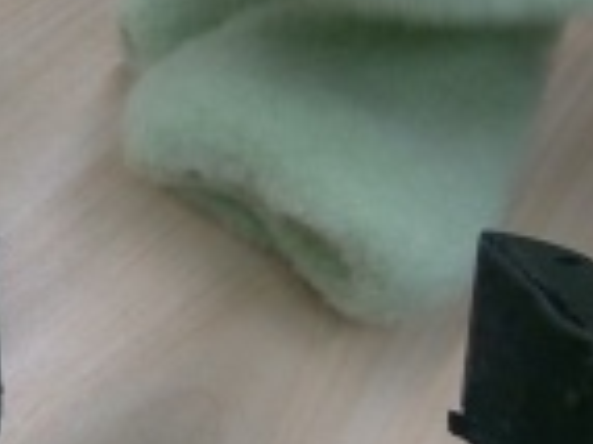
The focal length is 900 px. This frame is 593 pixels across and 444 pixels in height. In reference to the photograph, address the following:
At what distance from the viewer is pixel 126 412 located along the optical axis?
0.486ft

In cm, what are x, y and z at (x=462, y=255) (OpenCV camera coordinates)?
(2.7, 0.6, 15.4)

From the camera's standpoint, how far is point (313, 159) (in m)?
0.15

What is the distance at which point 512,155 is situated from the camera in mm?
172

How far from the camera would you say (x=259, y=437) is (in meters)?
0.15

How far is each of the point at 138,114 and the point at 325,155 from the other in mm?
34

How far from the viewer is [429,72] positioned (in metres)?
0.17

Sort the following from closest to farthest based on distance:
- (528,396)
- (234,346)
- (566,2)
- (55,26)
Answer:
(528,396), (566,2), (234,346), (55,26)

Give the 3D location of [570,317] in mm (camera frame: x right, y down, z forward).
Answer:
(24, 9, 85)

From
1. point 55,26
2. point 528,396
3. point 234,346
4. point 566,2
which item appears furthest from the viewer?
point 55,26

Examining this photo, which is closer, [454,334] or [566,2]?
[566,2]

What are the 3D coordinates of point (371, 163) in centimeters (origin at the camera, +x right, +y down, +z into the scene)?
(1.2, -1.0, 15.8)

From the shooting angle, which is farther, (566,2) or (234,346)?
(234,346)

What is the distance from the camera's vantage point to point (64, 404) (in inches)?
5.72

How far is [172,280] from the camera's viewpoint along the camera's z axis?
164 millimetres

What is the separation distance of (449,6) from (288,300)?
6.1 centimetres

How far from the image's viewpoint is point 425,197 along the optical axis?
6.18 inches

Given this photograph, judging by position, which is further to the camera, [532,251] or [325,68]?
[325,68]

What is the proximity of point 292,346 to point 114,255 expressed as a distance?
0.120 ft

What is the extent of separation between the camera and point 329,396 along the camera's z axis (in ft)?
0.53

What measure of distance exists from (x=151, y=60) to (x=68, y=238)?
0.04 metres

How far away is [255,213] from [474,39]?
0.05 m
